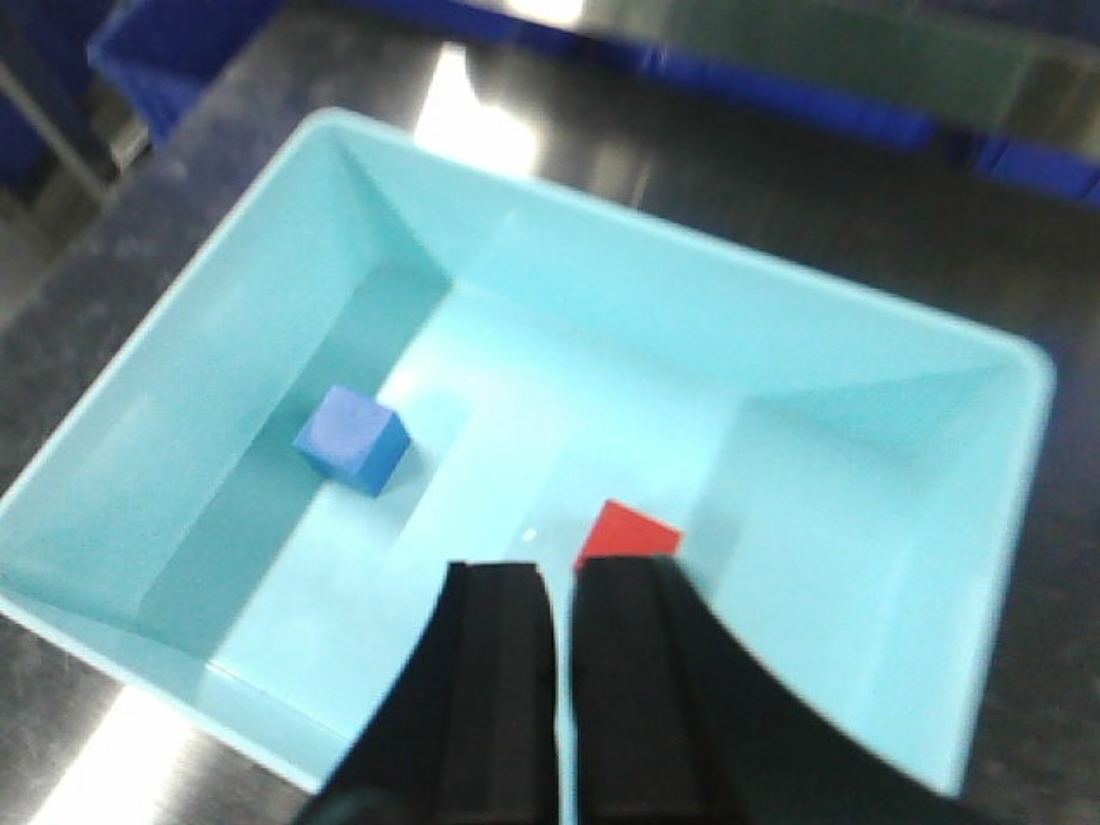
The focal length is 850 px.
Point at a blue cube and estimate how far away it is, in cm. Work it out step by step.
Location: (353, 439)
Edge pixels: (310, 417), (397, 461)
Apparent size = √((397 − 310)² + (461 − 417)²) = 97 px
Physical size ≈ 4.5 cm
Distance = focal length × physical size / apparent size = 850 × 4.5 / 97 = 39.4 cm
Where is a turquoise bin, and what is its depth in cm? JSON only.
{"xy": [574, 351], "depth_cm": 43.1}
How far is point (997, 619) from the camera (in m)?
0.370
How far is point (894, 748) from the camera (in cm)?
29.7
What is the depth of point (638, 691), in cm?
8.9
